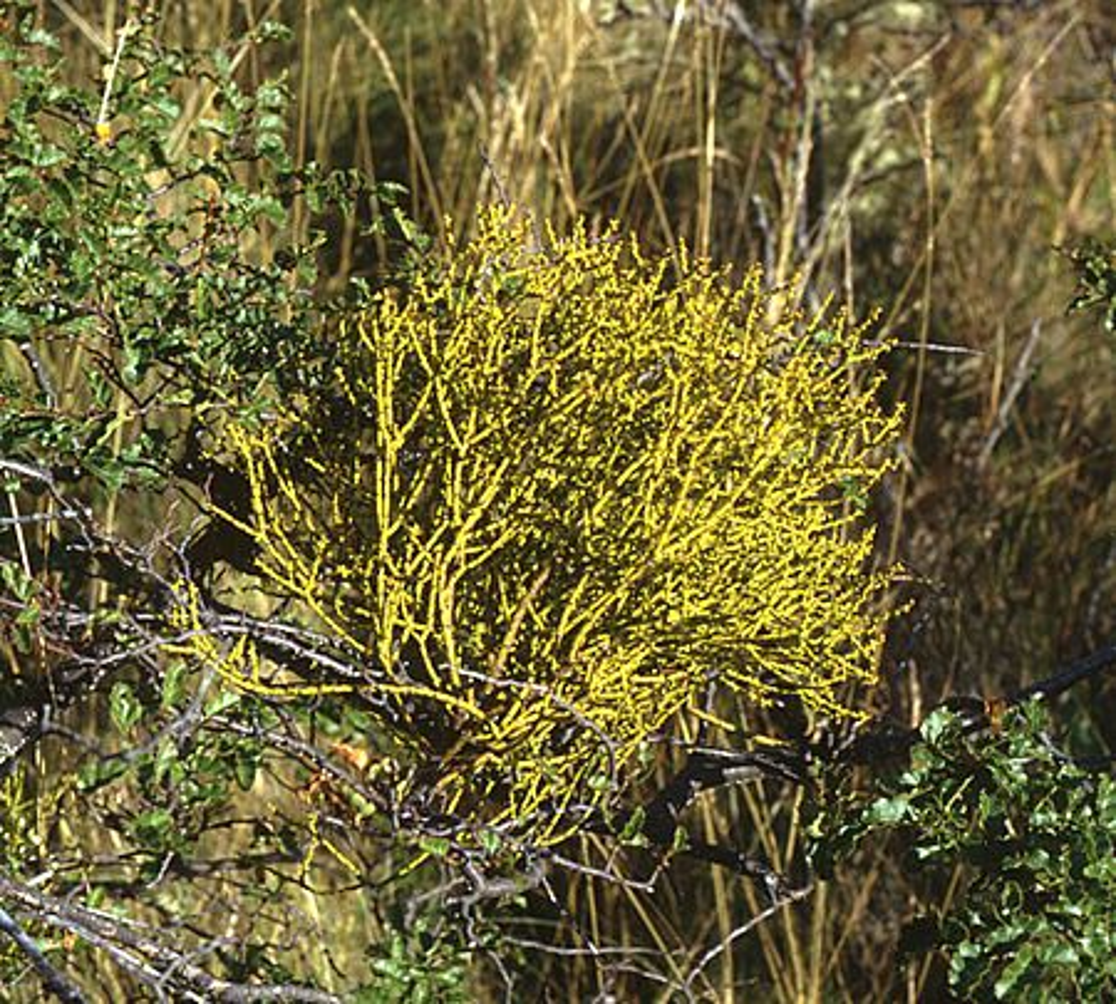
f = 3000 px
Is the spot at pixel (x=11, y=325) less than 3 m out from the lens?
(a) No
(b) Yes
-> b
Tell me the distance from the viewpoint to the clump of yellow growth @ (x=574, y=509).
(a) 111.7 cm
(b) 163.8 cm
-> b
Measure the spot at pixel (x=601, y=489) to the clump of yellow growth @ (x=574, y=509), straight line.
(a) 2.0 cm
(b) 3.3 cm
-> a
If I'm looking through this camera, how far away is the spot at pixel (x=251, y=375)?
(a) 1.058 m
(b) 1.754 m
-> b
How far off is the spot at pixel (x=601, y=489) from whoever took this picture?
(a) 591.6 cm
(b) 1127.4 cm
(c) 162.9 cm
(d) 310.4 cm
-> c
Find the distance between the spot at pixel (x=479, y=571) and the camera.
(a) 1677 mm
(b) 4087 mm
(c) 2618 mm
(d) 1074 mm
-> a
